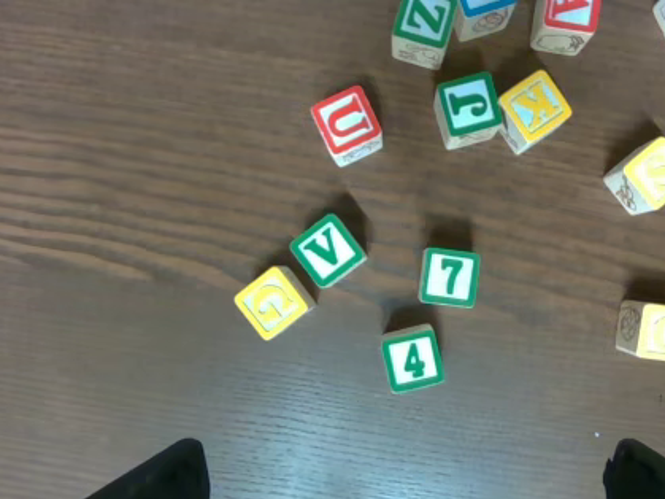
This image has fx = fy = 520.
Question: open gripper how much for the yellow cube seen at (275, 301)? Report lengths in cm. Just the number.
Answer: 3.4

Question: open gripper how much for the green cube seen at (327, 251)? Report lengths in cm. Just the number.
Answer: 3.1

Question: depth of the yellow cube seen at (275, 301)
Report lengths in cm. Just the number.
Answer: 28.0

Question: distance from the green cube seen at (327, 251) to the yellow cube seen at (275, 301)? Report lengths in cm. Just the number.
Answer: 3.9

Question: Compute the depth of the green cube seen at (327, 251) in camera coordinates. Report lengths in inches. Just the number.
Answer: 11.0

